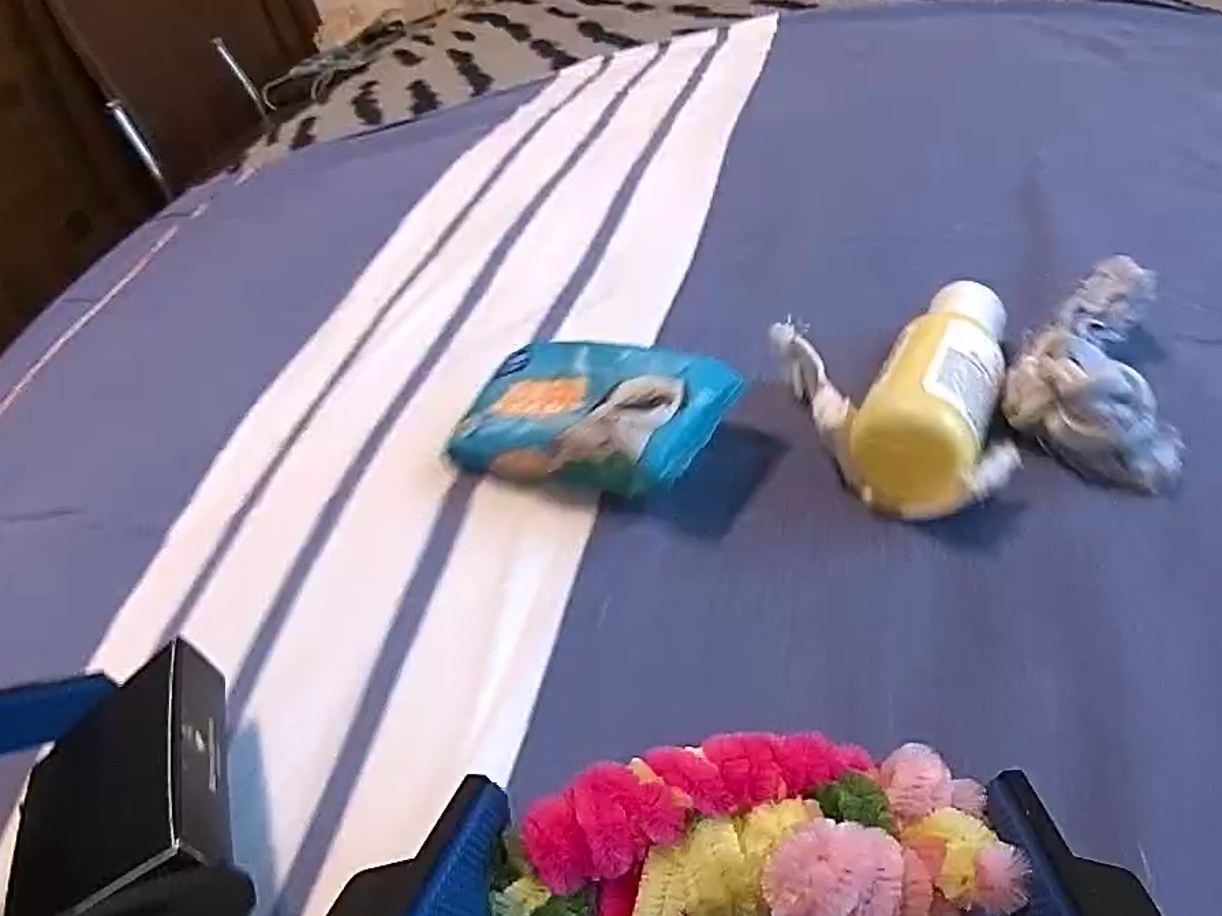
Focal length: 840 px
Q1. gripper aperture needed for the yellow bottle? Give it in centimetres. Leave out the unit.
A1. 3.1

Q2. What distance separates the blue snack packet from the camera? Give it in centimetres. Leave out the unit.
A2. 21.7

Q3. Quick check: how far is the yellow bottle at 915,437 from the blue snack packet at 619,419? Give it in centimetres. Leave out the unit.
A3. 7.8

